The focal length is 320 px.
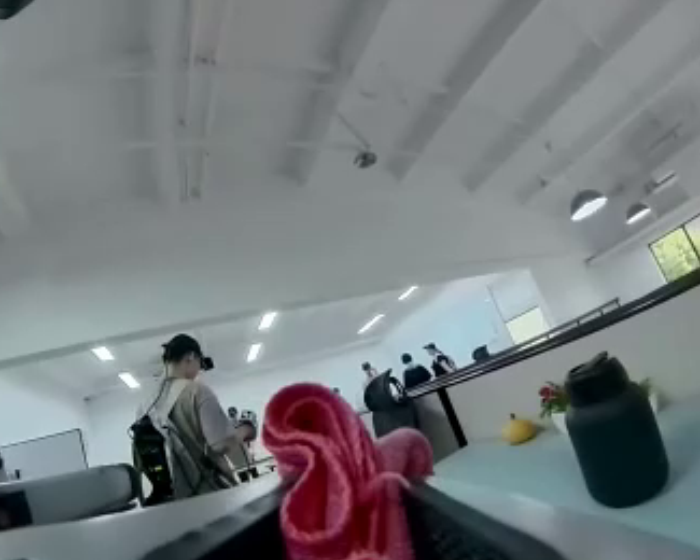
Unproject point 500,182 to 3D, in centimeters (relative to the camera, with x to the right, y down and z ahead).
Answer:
(231.5, -155.2, 470.1)

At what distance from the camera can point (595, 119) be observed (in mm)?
3806

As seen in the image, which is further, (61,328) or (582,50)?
(582,50)

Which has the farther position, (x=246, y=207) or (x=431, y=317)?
(x=431, y=317)

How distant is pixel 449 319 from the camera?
18.865 feet

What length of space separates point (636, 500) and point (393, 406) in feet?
3.404

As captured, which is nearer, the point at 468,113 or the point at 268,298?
the point at 268,298

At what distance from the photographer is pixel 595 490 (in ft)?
1.171

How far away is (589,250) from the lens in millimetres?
5694

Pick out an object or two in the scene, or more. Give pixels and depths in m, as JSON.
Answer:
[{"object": "kettle", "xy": [617, 436], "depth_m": 0.336}, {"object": "pink cloth", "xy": [339, 535], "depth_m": 0.069}]

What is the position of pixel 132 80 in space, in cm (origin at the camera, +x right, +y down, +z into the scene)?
(-154.1, -143.8, 192.2)

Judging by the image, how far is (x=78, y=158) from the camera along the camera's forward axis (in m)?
2.180

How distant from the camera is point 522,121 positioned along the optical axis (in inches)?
153.97

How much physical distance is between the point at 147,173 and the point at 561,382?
330.4 centimetres

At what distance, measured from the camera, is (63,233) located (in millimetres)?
2409

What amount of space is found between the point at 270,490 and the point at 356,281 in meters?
3.317

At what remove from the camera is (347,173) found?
3771 mm

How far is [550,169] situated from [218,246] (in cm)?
494.2
